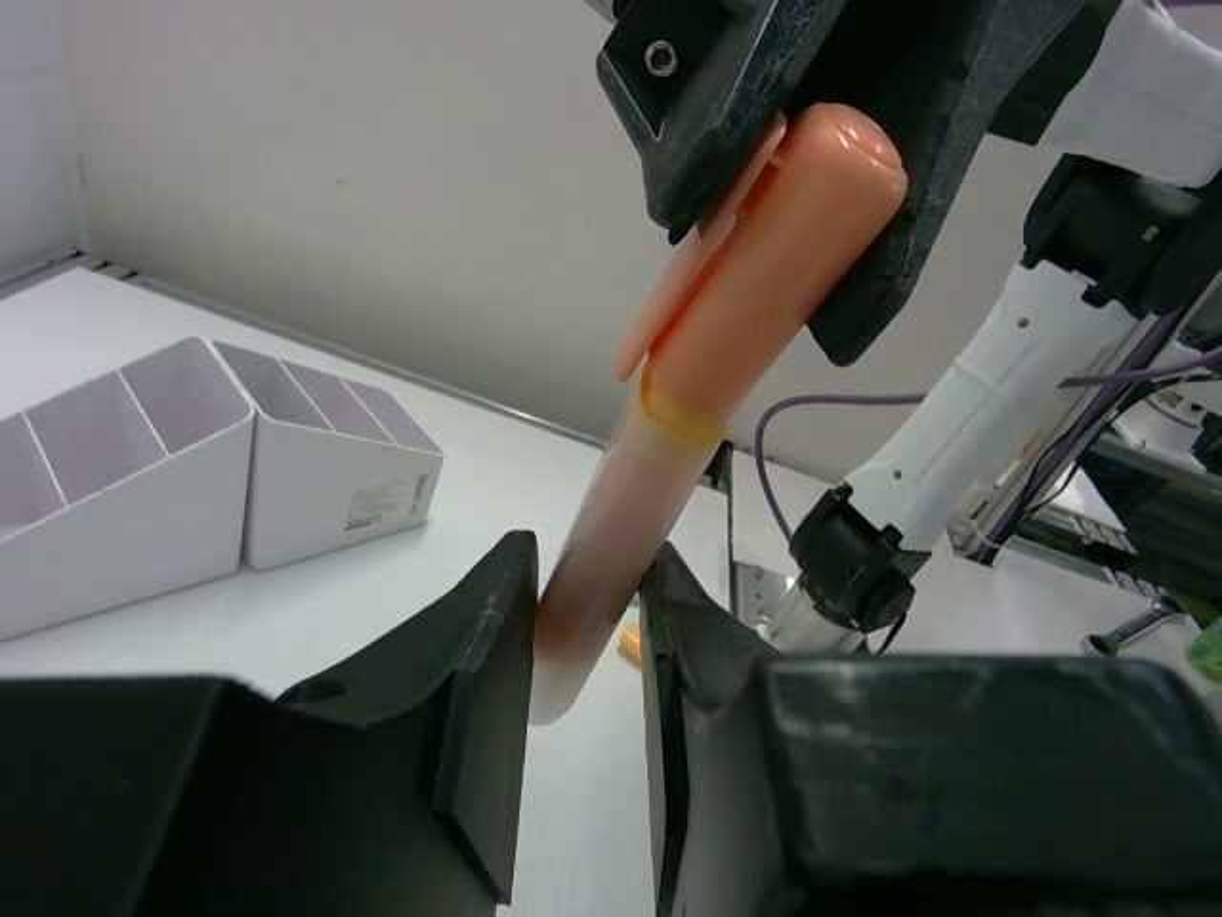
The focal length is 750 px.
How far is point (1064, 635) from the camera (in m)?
0.771
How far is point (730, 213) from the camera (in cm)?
8.3
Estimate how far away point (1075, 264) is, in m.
0.419
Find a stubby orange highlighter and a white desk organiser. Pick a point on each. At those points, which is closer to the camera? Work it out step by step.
Stubby orange highlighter: at (821, 186), depth ~ 7.7 cm
White desk organiser: at (125, 472), depth ~ 43.7 cm
Comparison: 7.7 < 43.7
Answer: stubby orange highlighter
